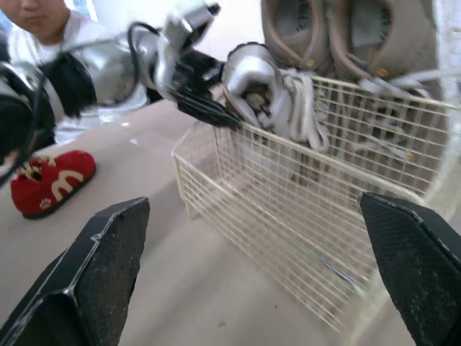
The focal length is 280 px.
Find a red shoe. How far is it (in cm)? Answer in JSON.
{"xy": [47, 180], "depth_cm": 42.9}
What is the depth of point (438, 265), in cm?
6.3
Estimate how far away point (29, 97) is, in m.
0.267
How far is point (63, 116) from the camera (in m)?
0.300
